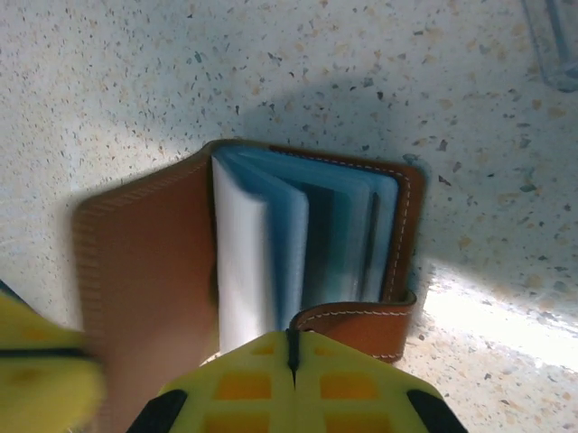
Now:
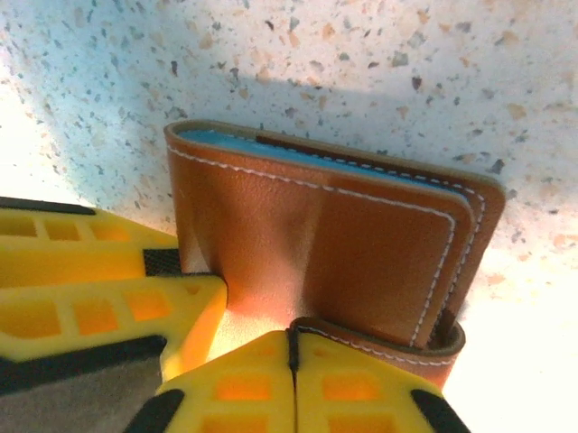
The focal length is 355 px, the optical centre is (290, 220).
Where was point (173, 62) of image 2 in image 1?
[237, 106]
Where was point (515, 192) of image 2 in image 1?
[459, 164]
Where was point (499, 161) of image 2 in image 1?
[443, 141]
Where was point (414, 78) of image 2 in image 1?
[378, 93]
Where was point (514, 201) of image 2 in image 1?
[460, 171]
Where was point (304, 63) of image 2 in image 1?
[312, 94]
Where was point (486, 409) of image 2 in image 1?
[489, 392]
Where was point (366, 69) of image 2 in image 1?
[349, 91]
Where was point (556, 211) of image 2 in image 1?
[492, 174]
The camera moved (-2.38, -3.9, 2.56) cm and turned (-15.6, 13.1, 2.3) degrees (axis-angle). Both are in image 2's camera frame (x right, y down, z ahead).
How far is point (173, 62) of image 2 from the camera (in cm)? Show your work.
In image 1: (237, 106)
Lens distortion: small
Without the rotation = (237, 106) rotated by (15.6, -13.1, -2.3) degrees = (126, -23)
Disparity in y = -23 − 62 = -85 px
Pixels from centre = -23 − 220 = -243 px
Depth = (focal length × move down − pixels from centre × move ahead) / disparity = (355 × (-3.9) − (-243) × 2.56) / (-85) = (-1384.5 − (-622.08)) / (-85) = -762.42 / (-85) = 9.0 cm
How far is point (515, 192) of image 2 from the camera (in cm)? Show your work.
In image 1: (459, 164)
Lens distortion: small
Without the rotation = (459, 164) rotated by (15.6, -13.1, -2.3) degrees = (373, 61)
Disparity in x = 373 − 515 = -142 px
Pixels from centre = 373 − 290 = 83 px
Depth = (focal length × move right − pixels from centre × move ahead) / disparity = (355 × (-2.38) − 83 × 2.56) / (-142) = (-844.9 − 212.48) / (-142) = -1057.38 / (-142) = 7.4 cm
